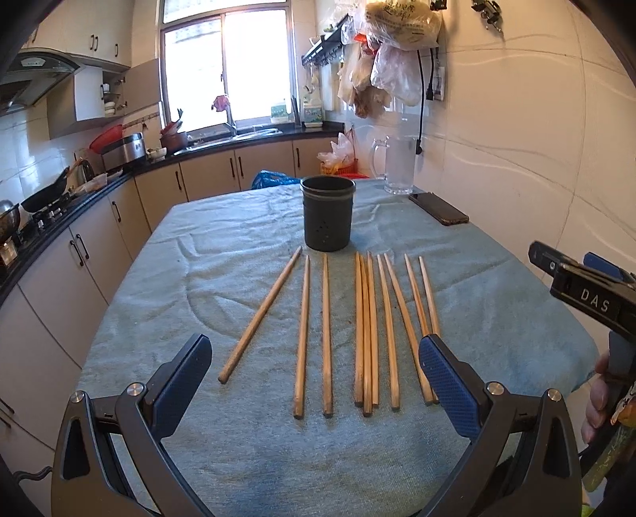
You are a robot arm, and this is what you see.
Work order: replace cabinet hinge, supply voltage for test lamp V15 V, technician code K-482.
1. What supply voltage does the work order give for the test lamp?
V15 V
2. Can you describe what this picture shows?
A gripper's two jaws reach over a cloth-covered table in a kitchen, where several wooden sticks are laid out in front of a dark cup.
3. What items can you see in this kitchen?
There are wooden sticks, a dark cup, a clear glass mug, a dark flat phone-like object, plastic bags, cabinets, a stove and a sink under a window.
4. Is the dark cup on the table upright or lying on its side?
Upright
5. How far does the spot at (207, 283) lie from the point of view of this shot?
0.317 m.
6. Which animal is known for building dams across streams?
The beaver
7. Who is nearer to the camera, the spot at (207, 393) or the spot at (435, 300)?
The spot at (207, 393).
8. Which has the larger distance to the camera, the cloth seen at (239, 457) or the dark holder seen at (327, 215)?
The dark holder.
